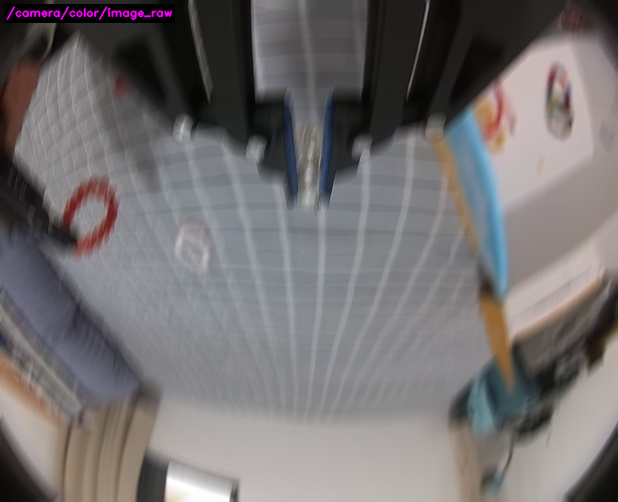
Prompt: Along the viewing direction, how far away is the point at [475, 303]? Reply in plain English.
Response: It's 0.395 meters away.

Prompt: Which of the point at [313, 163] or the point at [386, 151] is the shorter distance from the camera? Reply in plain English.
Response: The point at [313, 163] is nearer the lens.

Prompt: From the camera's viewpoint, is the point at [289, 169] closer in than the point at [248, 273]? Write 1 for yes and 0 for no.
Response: 1

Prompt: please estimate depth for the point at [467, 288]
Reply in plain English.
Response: The point at [467, 288] sits about 0.364 meters away.

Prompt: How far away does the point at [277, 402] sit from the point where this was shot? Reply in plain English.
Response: Roughly 0.783 meters from the viewpoint.

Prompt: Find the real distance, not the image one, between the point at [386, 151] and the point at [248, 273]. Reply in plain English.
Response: They're about 0.267 meters apart.

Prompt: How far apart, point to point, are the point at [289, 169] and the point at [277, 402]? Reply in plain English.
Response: I'd say 0.947 meters.

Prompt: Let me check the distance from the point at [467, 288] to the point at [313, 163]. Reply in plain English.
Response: Straight line: 0.399 meters.

